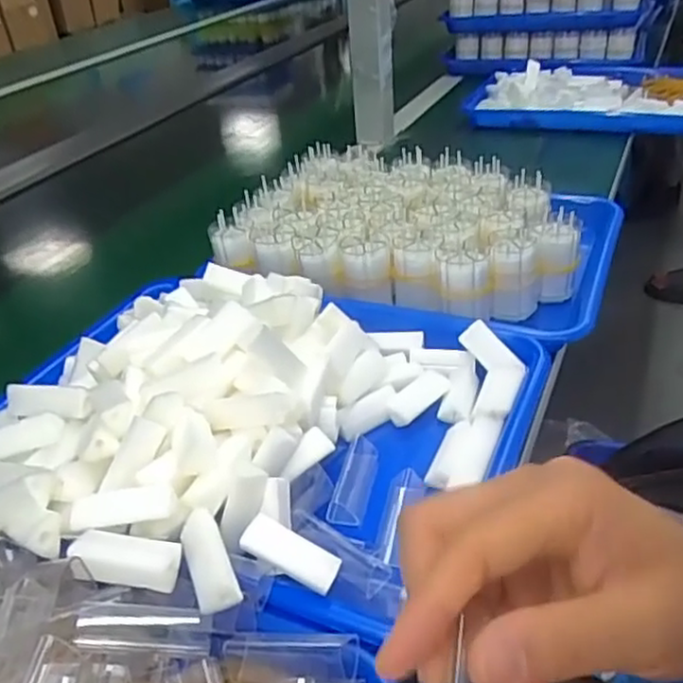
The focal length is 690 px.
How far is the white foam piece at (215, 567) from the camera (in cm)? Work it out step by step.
Edge pixels: (192, 510), (226, 609)
Actual span ~ 4.6 cm
Span in the image = sqrt((226 - 192)**2 + (609 - 510)**2) = 105 px
Depth = focal length * actual span / span in the image = 690 * 4.6 / 105 = 30.2 cm
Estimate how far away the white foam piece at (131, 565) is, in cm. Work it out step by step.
Edge pixels: (67, 551), (178, 569)
Actual span ~ 4.9 cm
Span in the image = sqrt((178 - 67)**2 + (569 - 551)**2) = 112 px
Depth = focal length * actual span / span in the image = 690 * 4.9 / 112 = 30.2 cm
